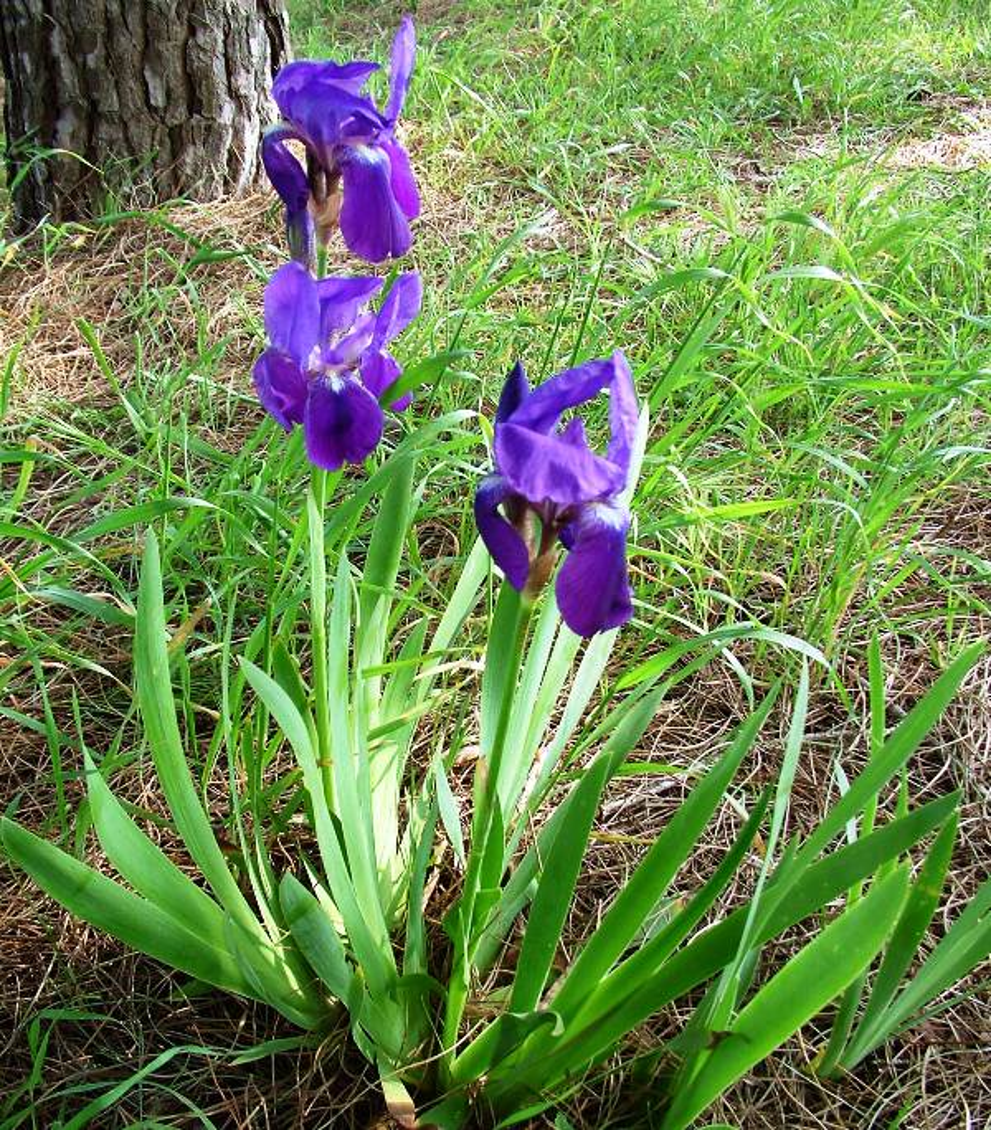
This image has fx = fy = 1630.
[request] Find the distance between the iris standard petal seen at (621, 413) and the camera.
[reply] 68.7 centimetres.
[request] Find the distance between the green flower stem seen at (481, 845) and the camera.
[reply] 77.9 centimetres.
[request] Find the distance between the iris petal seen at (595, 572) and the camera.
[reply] 68.9 centimetres.
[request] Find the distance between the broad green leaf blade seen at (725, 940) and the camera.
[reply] 76.3 centimetres.
